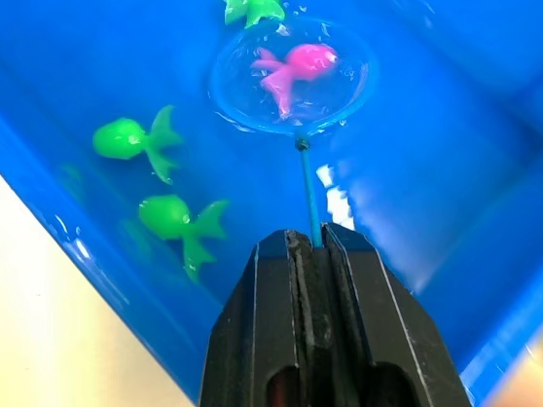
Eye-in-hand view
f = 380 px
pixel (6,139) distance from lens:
0.112 meters
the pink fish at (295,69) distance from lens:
0.162 meters
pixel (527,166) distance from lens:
0.169 meters
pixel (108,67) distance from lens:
0.185 meters
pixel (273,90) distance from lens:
0.159 meters
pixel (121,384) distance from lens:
0.164 meters
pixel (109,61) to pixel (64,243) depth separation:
0.084 meters
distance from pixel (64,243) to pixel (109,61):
0.119 meters
